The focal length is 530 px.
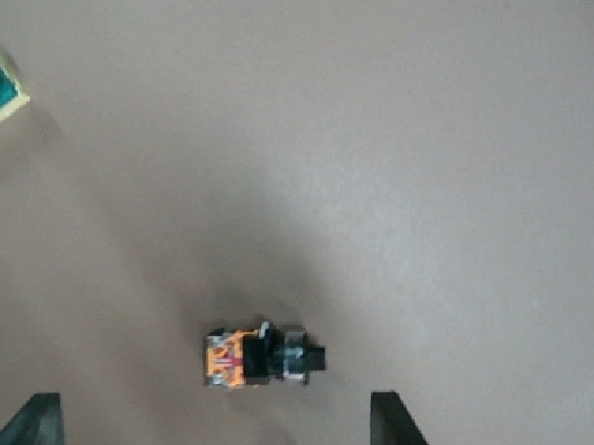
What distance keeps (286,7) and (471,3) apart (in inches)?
4.89

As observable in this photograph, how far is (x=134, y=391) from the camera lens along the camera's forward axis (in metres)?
0.364

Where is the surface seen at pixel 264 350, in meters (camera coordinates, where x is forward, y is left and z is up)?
(0.335, 0.021, -0.081)

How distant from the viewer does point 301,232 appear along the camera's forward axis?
1.191 feet

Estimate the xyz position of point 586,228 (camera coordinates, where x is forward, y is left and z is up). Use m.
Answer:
(0.360, -0.188, -0.004)

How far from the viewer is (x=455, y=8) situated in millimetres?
363

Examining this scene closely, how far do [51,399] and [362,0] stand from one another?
320 mm

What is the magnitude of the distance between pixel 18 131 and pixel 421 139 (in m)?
0.286

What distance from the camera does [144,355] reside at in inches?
14.34

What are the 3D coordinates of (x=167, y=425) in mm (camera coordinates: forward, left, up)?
(363, 91, -142)

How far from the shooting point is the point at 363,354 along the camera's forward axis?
362 millimetres

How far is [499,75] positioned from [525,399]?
0.703 ft

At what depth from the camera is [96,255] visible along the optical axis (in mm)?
365

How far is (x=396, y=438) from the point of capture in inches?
4.94

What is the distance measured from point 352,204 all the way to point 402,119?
66 millimetres

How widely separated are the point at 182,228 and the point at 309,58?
0.482 feet

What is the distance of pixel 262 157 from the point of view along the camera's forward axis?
1.194 ft

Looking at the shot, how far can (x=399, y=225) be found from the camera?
0.362 metres
